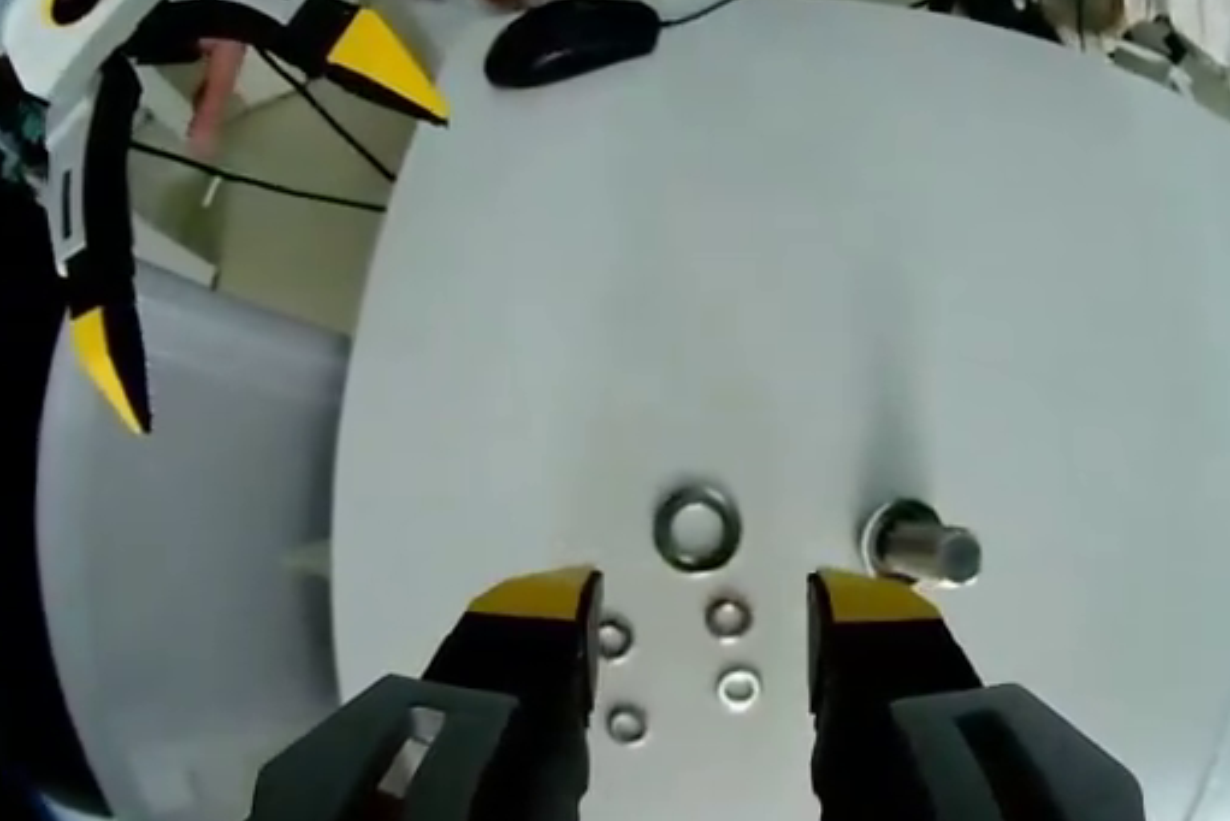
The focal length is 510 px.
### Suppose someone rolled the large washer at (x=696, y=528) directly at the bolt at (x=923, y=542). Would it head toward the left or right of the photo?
right

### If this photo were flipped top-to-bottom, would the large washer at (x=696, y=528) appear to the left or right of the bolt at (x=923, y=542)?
left

